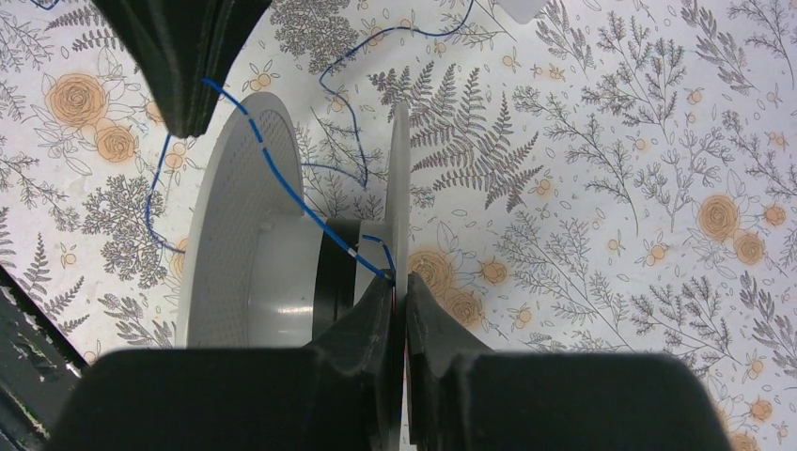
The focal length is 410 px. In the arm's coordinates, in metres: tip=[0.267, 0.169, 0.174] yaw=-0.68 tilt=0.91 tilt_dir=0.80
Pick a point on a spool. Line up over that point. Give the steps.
Spool: at (273, 284)
Where the gripper would land: (378, 260)
Offset right in the image ≈ -0.051 m
Offset up in the image ≈ -0.004 m
Image right, in the arm's axes = (cos(yaw), sin(yaw)) = (cos(-0.68), sin(-0.68)) = (0.778, -0.629)
Image up, in the arm's axes = (-sin(yaw), cos(yaw)) = (0.629, 0.778)
Move = offset right × image right + offset up × image up = -0.051 × (0.778, -0.629) + (-0.004) × (0.629, 0.778) = (-0.042, 0.029) m
Target = tip + move = (0.267, 0.169) + (-0.042, 0.029) = (0.225, 0.198) m
Length of the move = √((-0.042)² + 0.029²) = 0.051 m
Lined up already (within 0.02 m)? 0.051 ≥ 0.02, so no
